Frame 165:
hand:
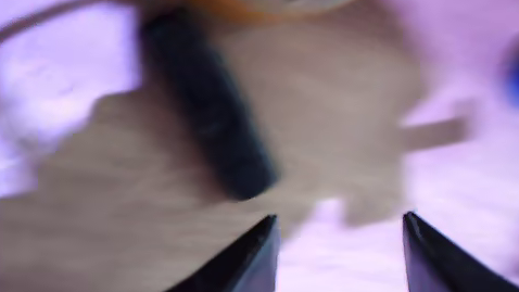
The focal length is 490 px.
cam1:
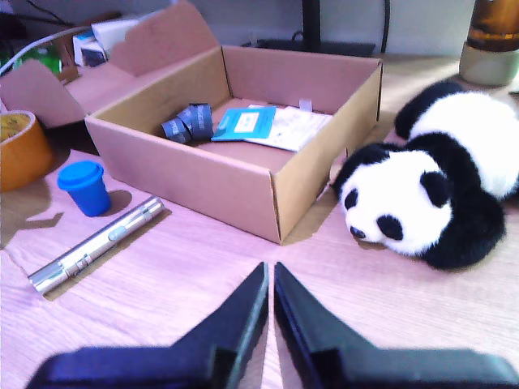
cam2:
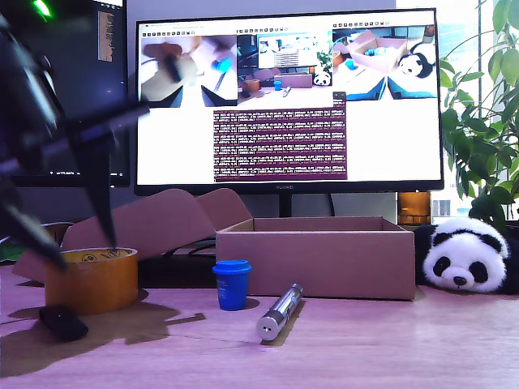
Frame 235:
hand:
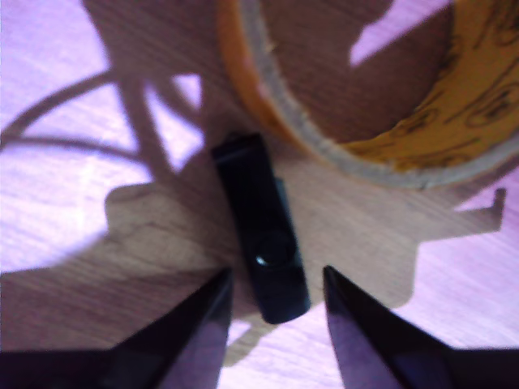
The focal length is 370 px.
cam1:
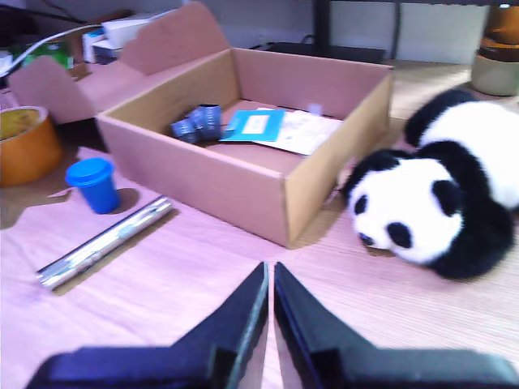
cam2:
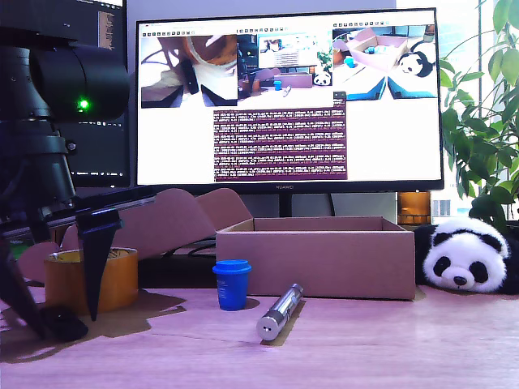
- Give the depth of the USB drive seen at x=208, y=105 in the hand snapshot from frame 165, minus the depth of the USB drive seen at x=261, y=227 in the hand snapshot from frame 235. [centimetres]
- 4.5 centimeters
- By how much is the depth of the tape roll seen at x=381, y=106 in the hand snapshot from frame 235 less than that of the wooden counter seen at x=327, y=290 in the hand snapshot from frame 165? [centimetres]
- 7.2 centimeters
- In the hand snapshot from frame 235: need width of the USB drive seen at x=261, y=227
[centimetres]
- Approximately 1.8 centimeters
